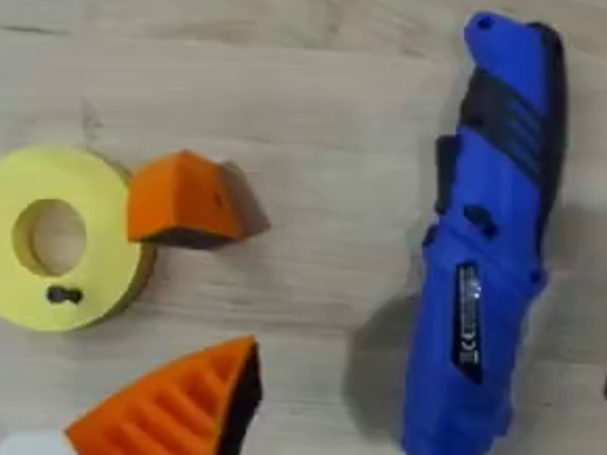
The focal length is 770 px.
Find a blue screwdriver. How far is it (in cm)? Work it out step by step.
Position in the image: (500, 158)
Edges: (426, 266), (545, 283)
Size in the image = √((545 − 426)² + (283 − 266)²) = 120 px
Actual size ≈ 5.3 cm
Depth = focal length × actual size ÷ size in the image = 770 × 5.3 ÷ 120 = 34.0 cm
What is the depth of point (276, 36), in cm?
36.8
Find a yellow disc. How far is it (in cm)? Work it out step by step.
Position in the image: (38, 175)
Edges: (20, 149), (79, 326)
Size in the image = √((79 − 20)² + (326 − 149)²) = 187 px
Actual size ≈ 8.9 cm
Depth = focal length × actual size ÷ size in the image = 770 × 8.9 ÷ 187 = 36.6 cm
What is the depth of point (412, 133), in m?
0.366
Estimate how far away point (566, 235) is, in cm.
36.3
